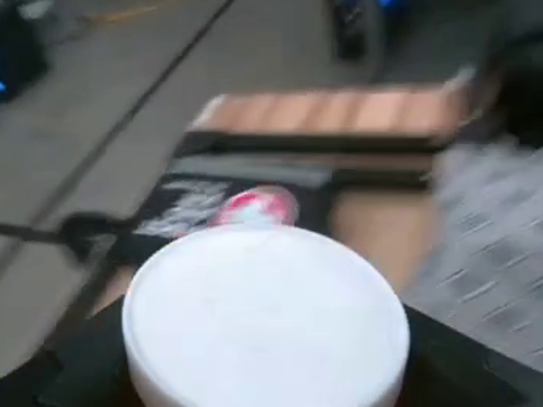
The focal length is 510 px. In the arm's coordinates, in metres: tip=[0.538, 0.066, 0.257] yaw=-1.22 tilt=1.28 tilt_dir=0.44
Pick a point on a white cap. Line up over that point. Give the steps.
White cap: pixel (265, 329)
Where the gripper would land: (256, 306)
Gap right in the picture ~ 0.005 m
Gap up in the picture ~ -0.025 m
Picture right, in the arm's axes = (cos(yaw), sin(yaw)) = (cos(-1.22), sin(-1.22)) = (0.344, -0.939)
Picture up, in the arm's axes = (-sin(yaw), cos(yaw)) = (0.939, 0.344)
Move = gap right * picture right + gap up * picture up = 0.005 * (0.344, -0.939) + (-0.025) * (0.939, 0.344) = (-0.022, -0.013) m
Target = tip + move = (0.538, 0.066) + (-0.022, -0.013) = (0.516, 0.053) m
Length of the move = sqrt((-0.022)**2 + (-0.013)**2) = 0.026 m
Already lined up (within 0.02 m)? 0.026 >= 0.02, so no
